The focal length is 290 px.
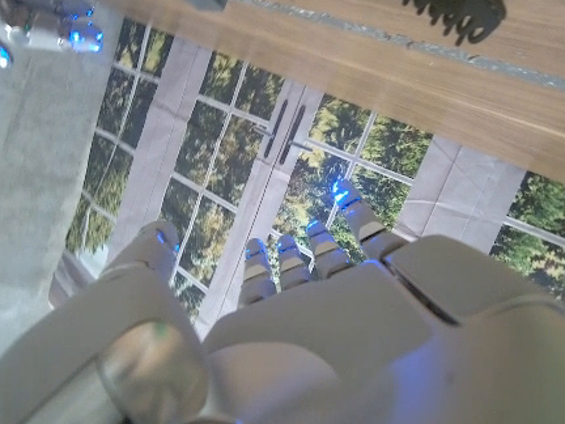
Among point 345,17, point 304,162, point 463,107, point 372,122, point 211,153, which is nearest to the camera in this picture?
point 345,17

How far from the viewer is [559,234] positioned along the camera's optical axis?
43.4cm

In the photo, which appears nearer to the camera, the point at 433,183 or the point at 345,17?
the point at 345,17

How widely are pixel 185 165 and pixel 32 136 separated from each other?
0.46m

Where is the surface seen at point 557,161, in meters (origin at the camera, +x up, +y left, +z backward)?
(0.060, -0.359, -0.375)

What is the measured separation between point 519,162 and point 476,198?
0.243 feet

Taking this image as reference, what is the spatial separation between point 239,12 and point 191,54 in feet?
1.31

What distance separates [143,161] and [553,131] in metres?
0.86

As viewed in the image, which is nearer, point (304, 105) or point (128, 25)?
point (304, 105)

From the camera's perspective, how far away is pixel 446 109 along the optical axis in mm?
391

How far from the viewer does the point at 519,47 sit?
22.6 cm

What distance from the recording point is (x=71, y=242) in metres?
0.97

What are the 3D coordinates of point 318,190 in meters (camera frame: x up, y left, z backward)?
(0.041, -0.074, -0.598)

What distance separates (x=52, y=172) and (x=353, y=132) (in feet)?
2.97

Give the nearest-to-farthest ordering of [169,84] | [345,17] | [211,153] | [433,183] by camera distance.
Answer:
[345,17], [433,183], [211,153], [169,84]

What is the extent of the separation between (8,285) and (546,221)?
138.3 cm

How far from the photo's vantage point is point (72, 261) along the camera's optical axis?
3.171 feet

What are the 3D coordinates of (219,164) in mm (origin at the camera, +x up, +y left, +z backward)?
(106, 152, -711)

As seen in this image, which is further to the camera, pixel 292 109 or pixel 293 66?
pixel 292 109

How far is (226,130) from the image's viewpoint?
706mm

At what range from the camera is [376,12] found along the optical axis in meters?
0.27

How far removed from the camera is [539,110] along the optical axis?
29.0 cm

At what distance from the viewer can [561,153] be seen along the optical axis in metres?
0.35
